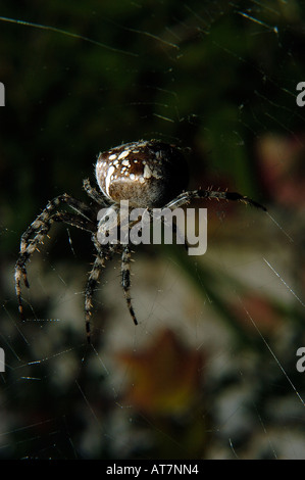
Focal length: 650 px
Depth of the spot at column 222, row 173 from the viewer, in millimetres?
Answer:
83mm.
How far does the spider at pixel column 115, row 185 lie from the point of view of this shot, in millimetres?
Answer:
66mm.
Need depth of the spot at column 217, row 44 from the camera. (in millimetres)
Answer:
83mm.
please estimate depth for the spot at column 171, row 385
(in millimetres)
Answer:
76mm.
How far is the spot at column 291, row 72 from where the picture was taken, in millimetres?
Answer:
80mm.
If I drew a straight line from the spider at pixel column 115, row 185 to the spot at column 291, row 72, how long would it be, in millimetres?
Answer:
30mm.
What's the spatial distance between the spot at column 171, row 385 and the spot at column 217, row 44, in millimetres?
Answer:
43mm.
